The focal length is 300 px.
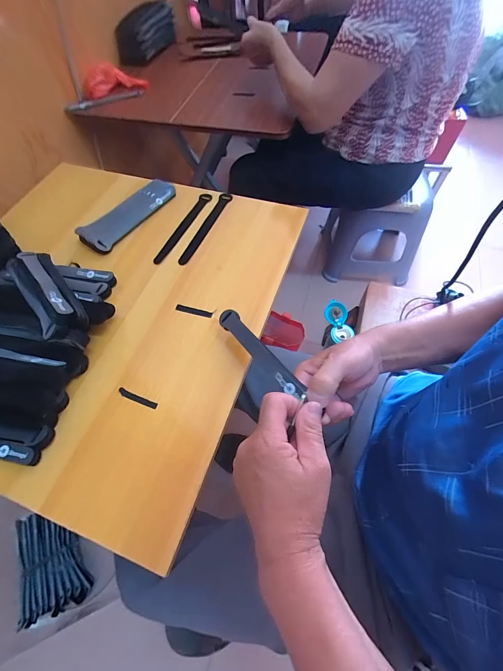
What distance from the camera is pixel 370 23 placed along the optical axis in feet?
1.616

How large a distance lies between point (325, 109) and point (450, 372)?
0.576m

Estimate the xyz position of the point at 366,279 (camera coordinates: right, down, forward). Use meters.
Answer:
(0.428, -0.208, 1.102)

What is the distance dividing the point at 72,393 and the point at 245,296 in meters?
0.286

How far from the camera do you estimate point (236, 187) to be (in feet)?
2.616

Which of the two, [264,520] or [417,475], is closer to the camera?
[264,520]

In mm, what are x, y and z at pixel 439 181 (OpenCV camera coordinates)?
(724, -593, 1138)

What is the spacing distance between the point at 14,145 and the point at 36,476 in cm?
73.0

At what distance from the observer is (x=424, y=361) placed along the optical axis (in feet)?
1.174

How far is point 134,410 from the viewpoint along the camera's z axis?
0.397 meters

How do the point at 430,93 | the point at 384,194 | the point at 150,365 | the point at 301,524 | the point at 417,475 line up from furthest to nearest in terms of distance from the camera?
1. the point at 384,194
2. the point at 430,93
3. the point at 150,365
4. the point at 417,475
5. the point at 301,524

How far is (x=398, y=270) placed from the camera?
104.7 cm

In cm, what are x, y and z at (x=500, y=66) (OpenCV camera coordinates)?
(127.0, -137.1, 150.8)

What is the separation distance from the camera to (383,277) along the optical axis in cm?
107.6

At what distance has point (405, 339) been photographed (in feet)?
1.124

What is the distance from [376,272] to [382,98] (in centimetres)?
55.1

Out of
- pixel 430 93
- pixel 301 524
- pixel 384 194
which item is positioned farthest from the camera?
pixel 384 194

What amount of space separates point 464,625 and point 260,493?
0.529 feet

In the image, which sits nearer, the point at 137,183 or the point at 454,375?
the point at 454,375

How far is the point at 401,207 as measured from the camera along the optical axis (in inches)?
33.06

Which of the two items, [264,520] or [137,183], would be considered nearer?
[264,520]

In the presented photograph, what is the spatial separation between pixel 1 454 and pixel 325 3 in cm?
119.2

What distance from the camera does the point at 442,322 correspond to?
13.70 inches
